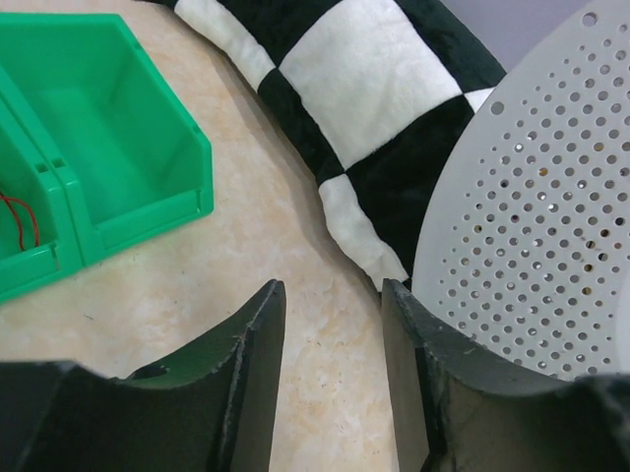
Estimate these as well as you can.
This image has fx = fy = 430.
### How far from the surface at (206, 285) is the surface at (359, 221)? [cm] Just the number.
17.0

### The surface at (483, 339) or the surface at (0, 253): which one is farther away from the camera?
surface at (0, 253)

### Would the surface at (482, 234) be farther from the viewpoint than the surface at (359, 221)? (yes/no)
No.

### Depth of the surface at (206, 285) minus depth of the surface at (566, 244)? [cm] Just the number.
27.8

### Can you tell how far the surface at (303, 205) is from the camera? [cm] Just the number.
50.5

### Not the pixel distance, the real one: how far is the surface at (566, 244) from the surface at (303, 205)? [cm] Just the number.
40.3

